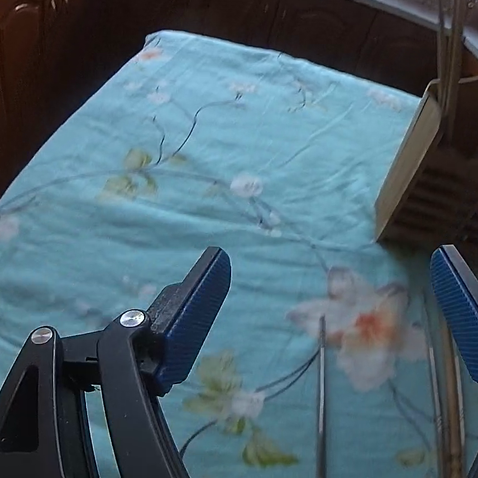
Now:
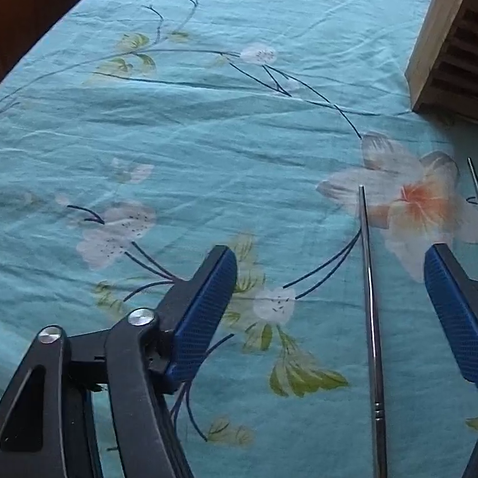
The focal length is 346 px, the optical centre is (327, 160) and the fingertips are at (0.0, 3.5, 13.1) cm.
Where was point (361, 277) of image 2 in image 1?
[316, 386]
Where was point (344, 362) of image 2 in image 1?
[298, 446]
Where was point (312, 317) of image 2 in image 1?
[276, 414]
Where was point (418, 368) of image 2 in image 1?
[356, 454]
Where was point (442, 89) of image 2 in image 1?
[402, 227]
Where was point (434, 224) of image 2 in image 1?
[381, 345]
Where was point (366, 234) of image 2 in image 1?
[322, 353]
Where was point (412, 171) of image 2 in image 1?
[368, 301]
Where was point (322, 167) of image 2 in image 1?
[292, 297]
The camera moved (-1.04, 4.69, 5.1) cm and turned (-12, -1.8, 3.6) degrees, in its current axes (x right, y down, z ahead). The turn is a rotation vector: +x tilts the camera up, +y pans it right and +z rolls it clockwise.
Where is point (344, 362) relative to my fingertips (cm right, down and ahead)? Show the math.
In image 1: (298, 446)
Lens distortion: too large to triangulate
Estimated depth ~ 13.7 cm
Right of the camera ~ 0.8 cm
Down from the camera ~ 9.1 cm
Offset = (right, down, depth) - fingertips = (0.8, 9.1, 13.7) - (0.0, 3.5, 13.1) = (0.8, 5.6, 0.6) cm
Between the fingers? no
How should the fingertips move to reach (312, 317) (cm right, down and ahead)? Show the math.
In image 1: (276, 414)
Lens distortion: too large to triangulate
Estimated depth ~ 14.8 cm
Right of the camera ~ -0.7 cm
Down from the camera ~ 7.3 cm
Offset = (right, down, depth) - fingertips = (-0.7, 7.3, 14.8) - (0.0, 3.5, 13.1) = (-0.7, 3.8, 1.7) cm
Between the fingers? no
